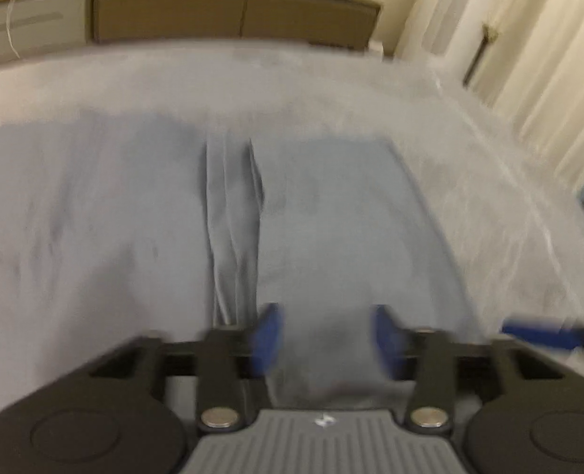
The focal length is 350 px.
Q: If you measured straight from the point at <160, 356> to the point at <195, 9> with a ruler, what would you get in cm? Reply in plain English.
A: In the real scene, the point at <160, 356> and the point at <195, 9> are separated by 138.2 centimeters, point to point.
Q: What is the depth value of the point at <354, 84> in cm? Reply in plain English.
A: The distance from the camera to the point at <354, 84> is 44.3 centimeters.
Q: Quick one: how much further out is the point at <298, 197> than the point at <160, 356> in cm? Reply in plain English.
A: The depth gap between the point at <160, 356> and the farther point at <298, 197> is 13.9 centimeters.
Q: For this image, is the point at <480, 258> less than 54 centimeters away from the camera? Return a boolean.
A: True
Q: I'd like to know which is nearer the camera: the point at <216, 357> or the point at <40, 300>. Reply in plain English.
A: Of the point at <216, 357> and the point at <40, 300>, the lower depth value goes to the point at <216, 357>.
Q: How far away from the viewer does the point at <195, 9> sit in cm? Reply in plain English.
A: Seen from the camera, the point at <195, 9> lies at a depth of 110.0 centimeters.
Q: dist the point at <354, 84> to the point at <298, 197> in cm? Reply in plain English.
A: The actual distance between the point at <354, 84> and the point at <298, 197> is close to 29.4 centimeters.
